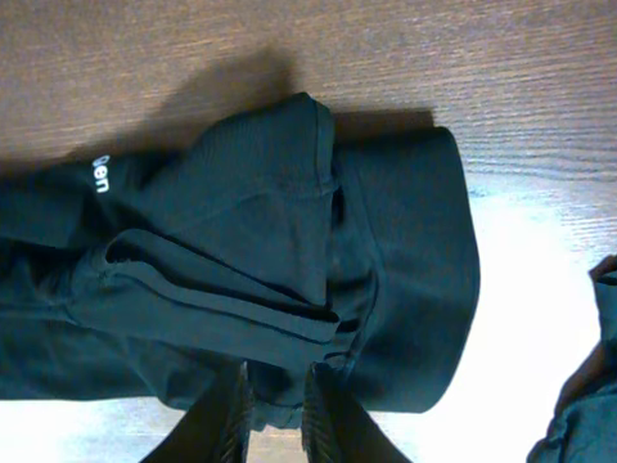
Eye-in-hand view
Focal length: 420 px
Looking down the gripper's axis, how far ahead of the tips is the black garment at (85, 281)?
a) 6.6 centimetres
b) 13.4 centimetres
b
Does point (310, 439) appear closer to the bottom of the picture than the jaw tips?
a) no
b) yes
b
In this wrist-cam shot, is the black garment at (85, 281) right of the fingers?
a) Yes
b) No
b
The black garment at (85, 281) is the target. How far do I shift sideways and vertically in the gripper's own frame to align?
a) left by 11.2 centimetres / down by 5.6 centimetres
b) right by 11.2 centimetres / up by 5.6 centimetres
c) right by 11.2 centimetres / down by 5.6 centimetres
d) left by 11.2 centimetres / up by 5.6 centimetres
a
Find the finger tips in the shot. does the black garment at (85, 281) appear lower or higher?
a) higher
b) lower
a
